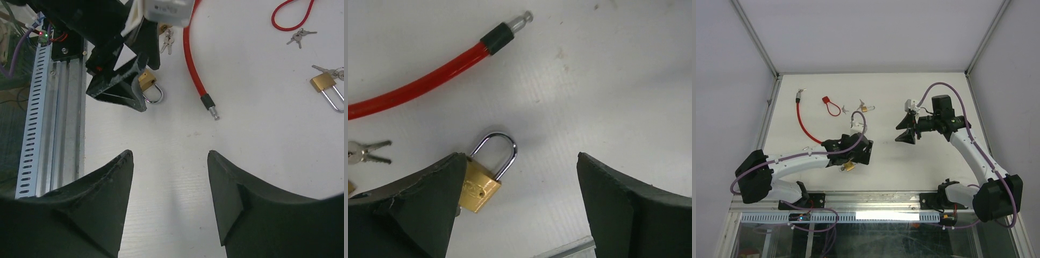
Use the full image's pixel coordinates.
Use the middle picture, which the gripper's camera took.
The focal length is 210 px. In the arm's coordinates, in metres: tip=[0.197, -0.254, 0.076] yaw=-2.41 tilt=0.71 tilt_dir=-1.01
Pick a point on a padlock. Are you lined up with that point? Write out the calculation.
Padlock: pixel (483, 180)
Spot straight below the gripper: (512, 138)
Error right in the image ≈ -0.028 m
Error up in the image ≈ -0.036 m
Image right, in the arm's axes = (cos(yaw), sin(yaw)) = (cos(-2.41), sin(-2.41)) = (-0.744, -0.668)
Image up, in the arm's axes = (-sin(yaw), cos(yaw)) = (0.668, -0.744)
Move = error right × image right + error up × image up = -0.028 × (-0.744, -0.668) + (-0.036) × (0.668, -0.744) = (-0.003, 0.045) m
New position = tip + move = (0.197, -0.254) + (-0.003, 0.045) = (0.194, -0.209) m
Length of the move = √((-0.003)² + 0.045²) = 0.045 m
Lined up (within 0.02 m)? 0.045 ≥ 0.02, so no
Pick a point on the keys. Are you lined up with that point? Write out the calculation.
Keys: pixel (368, 152)
Spot straight below the gripper: (512, 138)
Error right in the image ≈ -0.135 m
Error up in the image ≈ -0.010 m
Image right, in the arm's axes = (cos(yaw), sin(yaw)) = (cos(-2.41), sin(-2.41)) = (-0.744, -0.668)
Image up, in the arm's axes = (-sin(yaw), cos(yaw)) = (0.668, -0.744)
Move = error right × image right + error up × image up = -0.135 × (-0.744, -0.668) + (-0.010) × (0.668, -0.744) = (0.094, 0.098) m
New position = tip + move = (0.197, -0.254) + (0.094, 0.098) = (0.291, -0.156) m
Length of the move = √(0.094² + 0.098²) = 0.136 m
Lined up (within 0.02 m)? 0.136 ≥ 0.02, so no
